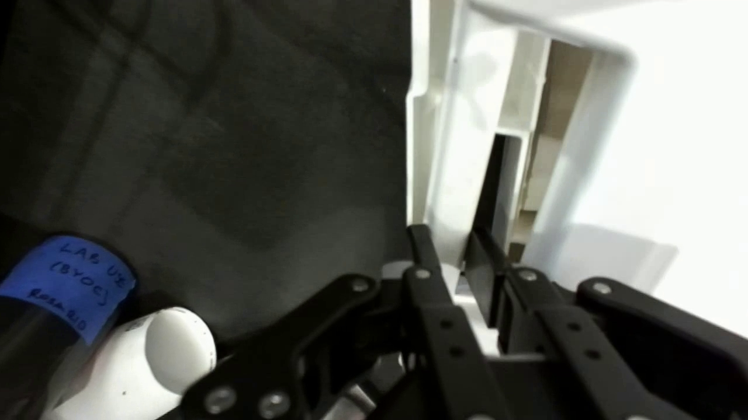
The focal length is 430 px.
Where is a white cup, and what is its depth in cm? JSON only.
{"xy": [175, 350], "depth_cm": 25.5}
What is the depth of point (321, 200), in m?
0.226
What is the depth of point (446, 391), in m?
0.073
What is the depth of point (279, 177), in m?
0.220
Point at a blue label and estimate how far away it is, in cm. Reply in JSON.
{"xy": [76, 280], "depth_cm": 22.9}
